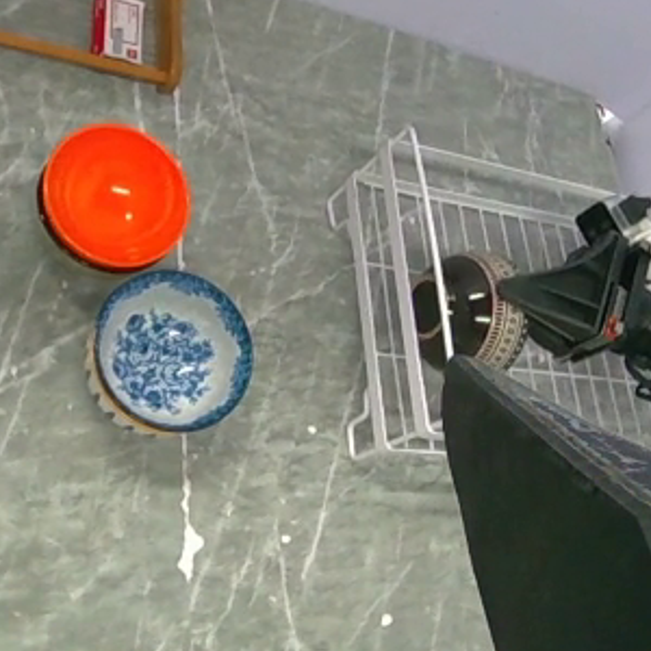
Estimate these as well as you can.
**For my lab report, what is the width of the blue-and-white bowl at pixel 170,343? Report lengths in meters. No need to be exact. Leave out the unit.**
0.12

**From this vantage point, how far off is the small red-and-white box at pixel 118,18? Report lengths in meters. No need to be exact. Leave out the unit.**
0.77

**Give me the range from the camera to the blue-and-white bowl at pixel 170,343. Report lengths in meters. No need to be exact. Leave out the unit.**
0.65

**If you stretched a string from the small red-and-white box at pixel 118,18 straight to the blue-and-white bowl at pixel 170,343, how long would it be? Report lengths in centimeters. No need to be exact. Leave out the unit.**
31

